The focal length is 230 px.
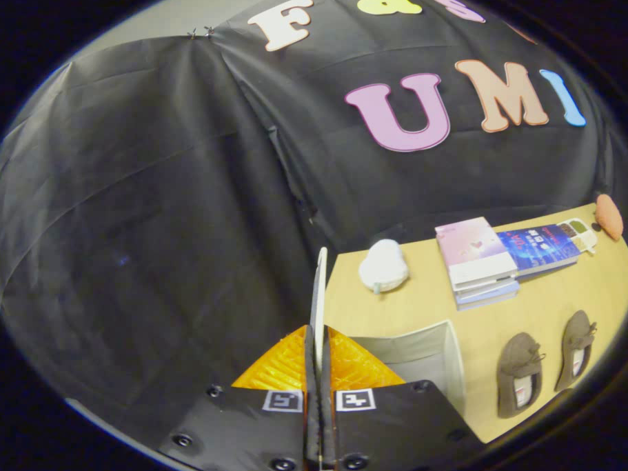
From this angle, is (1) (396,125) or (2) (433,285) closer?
(2) (433,285)

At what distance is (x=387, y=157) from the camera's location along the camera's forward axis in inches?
28.64

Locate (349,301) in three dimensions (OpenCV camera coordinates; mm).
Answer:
(105, 225, 647)

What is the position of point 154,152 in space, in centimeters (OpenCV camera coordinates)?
(-37.7, -22.7, 40.2)

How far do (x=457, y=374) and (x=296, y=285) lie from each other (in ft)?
2.04

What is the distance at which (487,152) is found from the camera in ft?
1.86

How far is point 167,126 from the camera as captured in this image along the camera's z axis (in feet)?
1.38

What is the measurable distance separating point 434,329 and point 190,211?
574 millimetres

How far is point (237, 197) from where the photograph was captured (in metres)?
0.61

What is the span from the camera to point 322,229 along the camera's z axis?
36.65 inches

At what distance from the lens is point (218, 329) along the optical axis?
0.48 meters

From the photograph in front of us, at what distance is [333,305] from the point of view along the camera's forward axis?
655mm

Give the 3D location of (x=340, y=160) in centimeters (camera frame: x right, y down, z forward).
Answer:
(9.7, -31.6, 78.2)

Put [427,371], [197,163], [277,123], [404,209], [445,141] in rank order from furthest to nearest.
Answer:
1. [404,209]
2. [277,123]
3. [445,141]
4. [197,163]
5. [427,371]

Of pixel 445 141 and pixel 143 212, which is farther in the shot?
pixel 445 141

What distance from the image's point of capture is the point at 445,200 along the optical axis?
749 millimetres

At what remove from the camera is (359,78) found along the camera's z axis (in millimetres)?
559

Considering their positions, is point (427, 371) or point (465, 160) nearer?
point (427, 371)

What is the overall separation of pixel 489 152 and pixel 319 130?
62.1 centimetres

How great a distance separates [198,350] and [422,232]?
2.996 ft

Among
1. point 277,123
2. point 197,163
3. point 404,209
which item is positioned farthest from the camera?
point 404,209

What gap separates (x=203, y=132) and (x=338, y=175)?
50.6 cm

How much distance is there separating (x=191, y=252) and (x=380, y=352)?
0.47 metres
